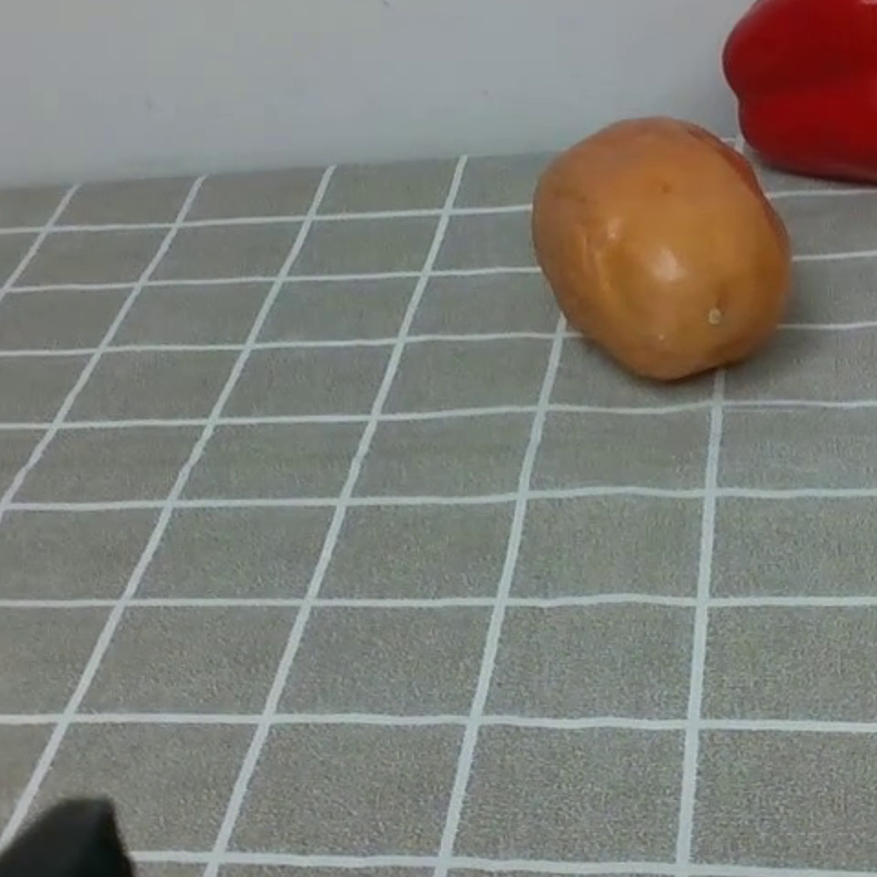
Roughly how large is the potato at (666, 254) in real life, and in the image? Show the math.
True size: about 6.9 cm
Edges: (604, 129), (722, 367)
Size in pixels = sqrt((722 - 604)^2 + (367 - 129)^2) = 266 px
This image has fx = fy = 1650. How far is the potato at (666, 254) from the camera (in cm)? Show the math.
Depth = focal length * true size / size in pixels = 1650 * 6.9 / 266 = 42.8 cm
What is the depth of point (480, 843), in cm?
30.3
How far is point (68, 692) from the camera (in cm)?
34.8
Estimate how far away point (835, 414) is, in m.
0.393
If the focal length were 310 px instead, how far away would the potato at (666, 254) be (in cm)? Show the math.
Depth = focal length * true size / size in pixels = 310 * 6.9 / 266 = 8.0 cm
